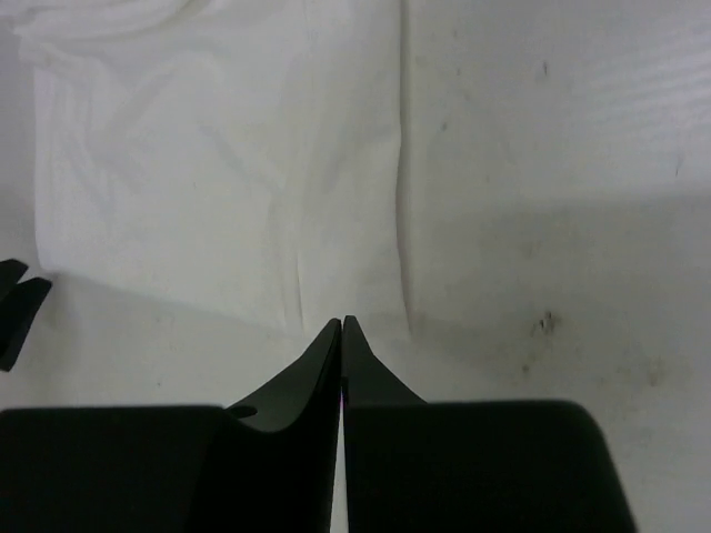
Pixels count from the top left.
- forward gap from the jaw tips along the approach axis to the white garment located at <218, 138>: 111 mm
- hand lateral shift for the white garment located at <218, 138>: 64 mm left
